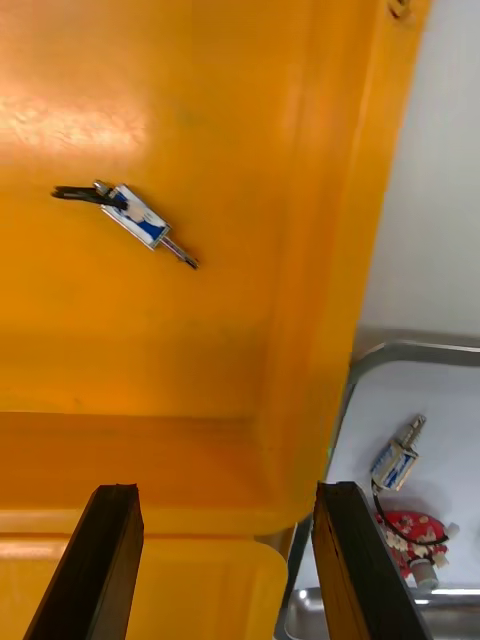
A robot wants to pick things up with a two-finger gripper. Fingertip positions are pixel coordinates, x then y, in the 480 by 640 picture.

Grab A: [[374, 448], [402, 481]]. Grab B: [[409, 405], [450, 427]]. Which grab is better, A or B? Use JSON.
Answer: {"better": "A", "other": "misses"}

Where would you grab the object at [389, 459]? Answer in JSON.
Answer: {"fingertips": [[373, 450], [414, 469]]}

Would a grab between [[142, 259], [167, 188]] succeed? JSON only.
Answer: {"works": true}

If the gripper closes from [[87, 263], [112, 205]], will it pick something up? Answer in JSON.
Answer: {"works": false, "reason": "finger_hits_object"}

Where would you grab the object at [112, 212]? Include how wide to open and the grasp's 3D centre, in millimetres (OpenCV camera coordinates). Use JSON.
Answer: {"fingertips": [[102, 236], [131, 162]], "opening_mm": 38, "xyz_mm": [-55, -53, 189]}

